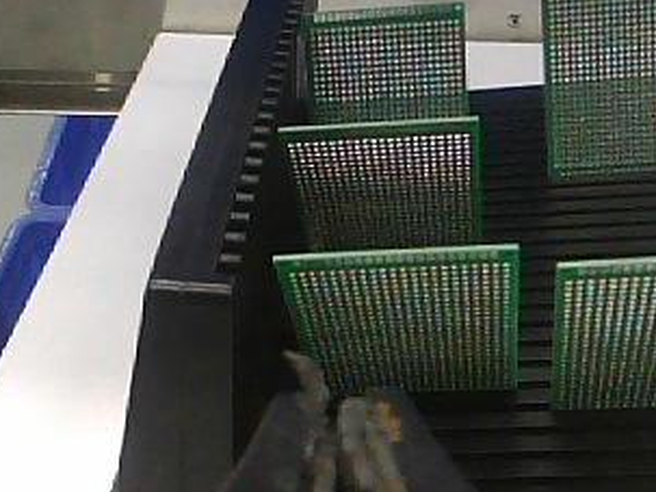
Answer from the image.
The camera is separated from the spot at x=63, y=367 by 14.4 in.
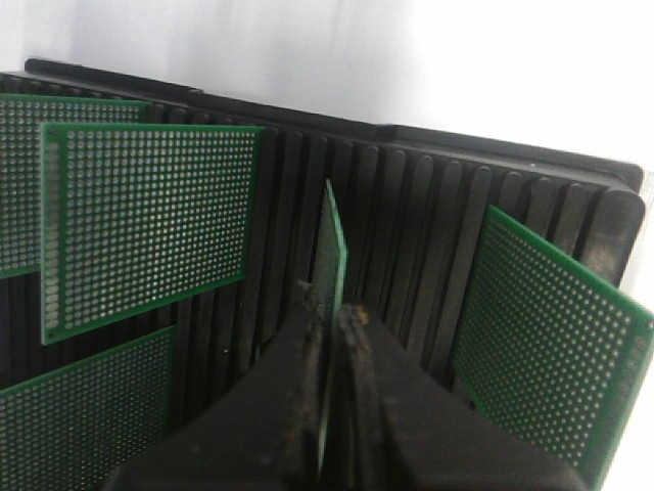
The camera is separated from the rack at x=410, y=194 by 6.7 in.
